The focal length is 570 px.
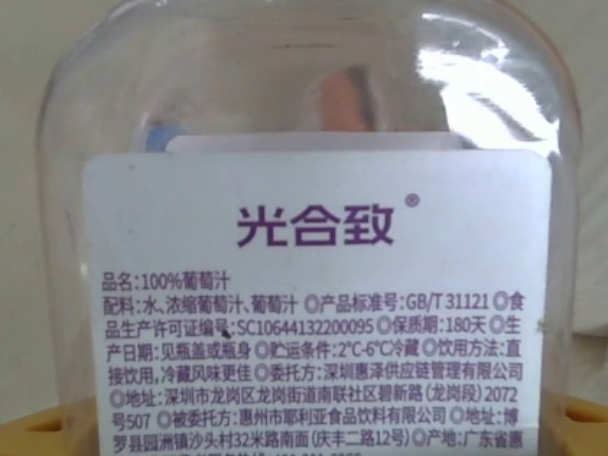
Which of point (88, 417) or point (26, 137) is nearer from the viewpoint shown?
point (88, 417)

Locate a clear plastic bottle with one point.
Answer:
[319, 231]

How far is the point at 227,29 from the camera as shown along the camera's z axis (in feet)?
0.198

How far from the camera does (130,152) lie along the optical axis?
0.061 m

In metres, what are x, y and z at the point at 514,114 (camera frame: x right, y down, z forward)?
(0.023, -0.012, 0.061)

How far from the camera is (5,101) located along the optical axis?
38.0 cm

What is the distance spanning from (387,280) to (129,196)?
0.096ft

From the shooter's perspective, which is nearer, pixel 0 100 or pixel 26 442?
pixel 26 442

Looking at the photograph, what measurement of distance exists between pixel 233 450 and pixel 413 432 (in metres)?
0.020

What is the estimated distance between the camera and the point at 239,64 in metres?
0.060

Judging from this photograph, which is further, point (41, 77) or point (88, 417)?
point (41, 77)

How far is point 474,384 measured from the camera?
0.203 ft

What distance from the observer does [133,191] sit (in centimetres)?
6.1

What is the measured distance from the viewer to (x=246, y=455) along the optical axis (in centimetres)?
6.4

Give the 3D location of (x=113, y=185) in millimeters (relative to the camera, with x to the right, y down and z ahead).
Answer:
(-21, -5, 61)

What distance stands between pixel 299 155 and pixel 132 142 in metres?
0.018

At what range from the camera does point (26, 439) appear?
0.252 feet
